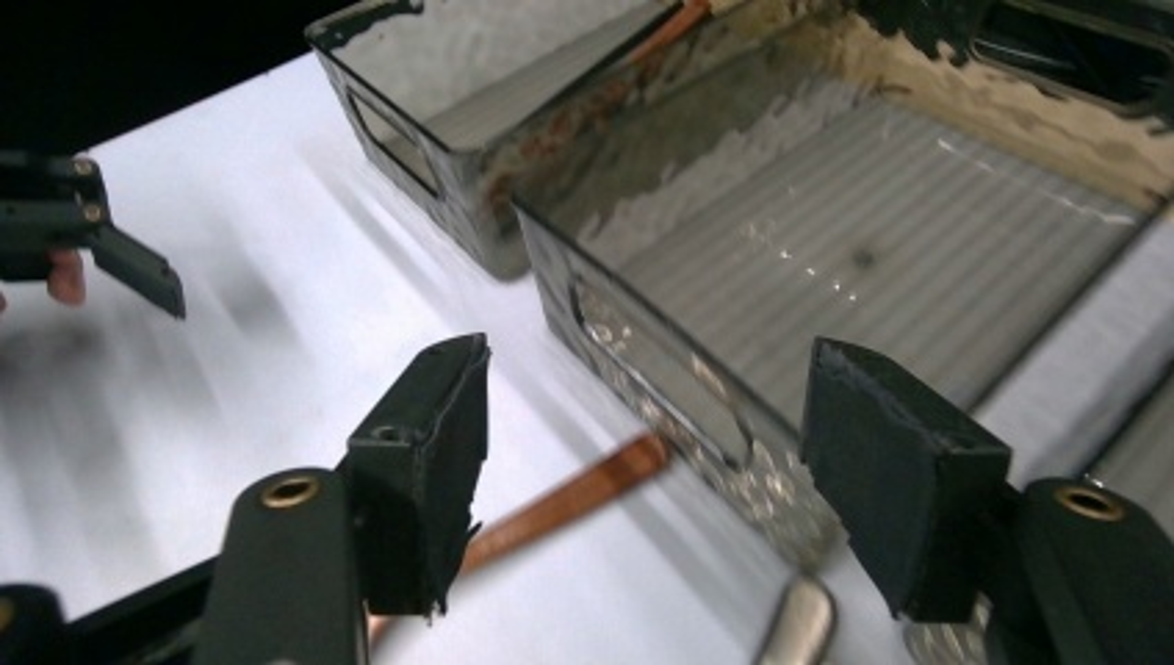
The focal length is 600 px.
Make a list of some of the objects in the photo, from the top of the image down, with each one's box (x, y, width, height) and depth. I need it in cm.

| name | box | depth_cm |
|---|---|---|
| clear plastic bin | [307, 0, 358, 280] | 38.1 |
| clear plastic bin | [515, 3, 659, 557] | 30.6 |
| brown wooden utensil | [368, 432, 302, 216] | 22.3 |

